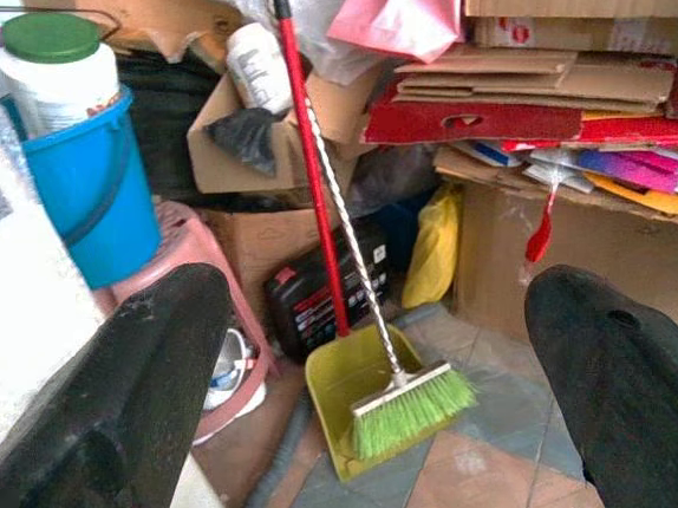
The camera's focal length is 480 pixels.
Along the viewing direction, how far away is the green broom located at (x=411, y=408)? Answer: about 0.899 meters
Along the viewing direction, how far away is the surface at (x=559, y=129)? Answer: about 0.593 meters
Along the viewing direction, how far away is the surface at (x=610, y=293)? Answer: about 0.082 meters
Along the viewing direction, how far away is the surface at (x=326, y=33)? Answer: about 0.816 meters
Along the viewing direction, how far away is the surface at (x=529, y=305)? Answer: about 0.102 meters
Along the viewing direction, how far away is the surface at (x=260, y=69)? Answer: about 0.930 meters
